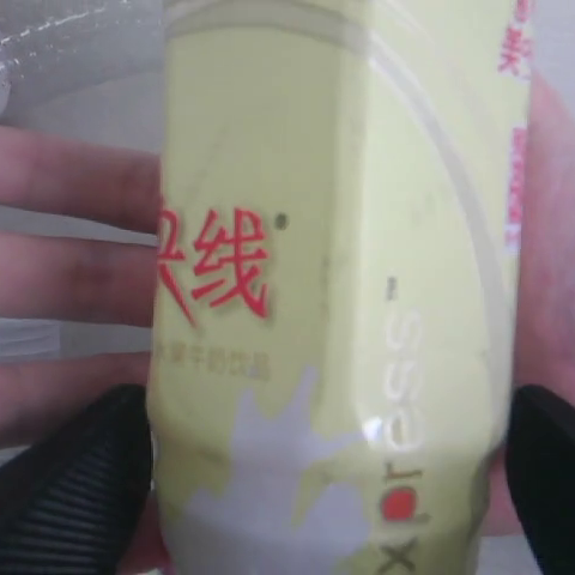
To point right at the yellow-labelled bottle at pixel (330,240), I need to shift 0.2cm to the left and 5.0cm up.
